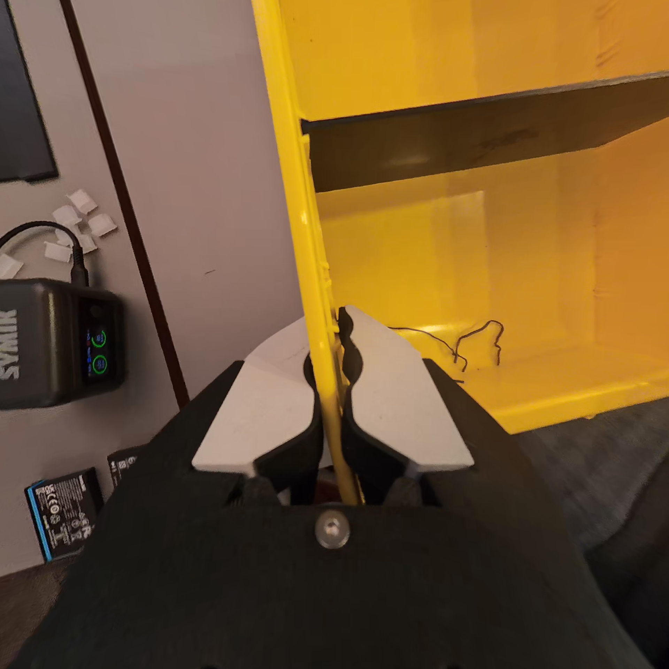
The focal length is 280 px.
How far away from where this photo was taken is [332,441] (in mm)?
91

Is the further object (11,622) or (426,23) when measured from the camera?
(11,622)

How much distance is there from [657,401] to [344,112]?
34.0 centimetres

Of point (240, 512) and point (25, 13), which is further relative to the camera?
point (25, 13)

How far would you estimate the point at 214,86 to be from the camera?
0.21 meters

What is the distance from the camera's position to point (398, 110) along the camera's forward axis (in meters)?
0.10

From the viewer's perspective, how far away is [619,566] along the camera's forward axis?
0.21m

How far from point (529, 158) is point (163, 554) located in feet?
0.79

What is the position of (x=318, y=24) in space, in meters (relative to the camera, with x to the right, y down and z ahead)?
(-0.008, -0.159, 0.144)

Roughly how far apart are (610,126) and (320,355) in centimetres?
19.6

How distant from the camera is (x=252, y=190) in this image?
8.34 inches

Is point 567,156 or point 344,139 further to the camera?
point 567,156

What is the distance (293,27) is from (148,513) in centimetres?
21.0

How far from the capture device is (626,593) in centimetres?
20.9

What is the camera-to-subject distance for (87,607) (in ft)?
0.14

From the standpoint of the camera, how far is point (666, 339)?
0.16m

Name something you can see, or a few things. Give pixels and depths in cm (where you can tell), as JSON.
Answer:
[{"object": "black charger", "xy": [58, 344], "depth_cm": 16.3}, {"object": "thin black thread", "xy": [476, 331]}]

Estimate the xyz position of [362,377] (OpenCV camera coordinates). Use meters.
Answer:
(0.009, 0.013, 0.086)
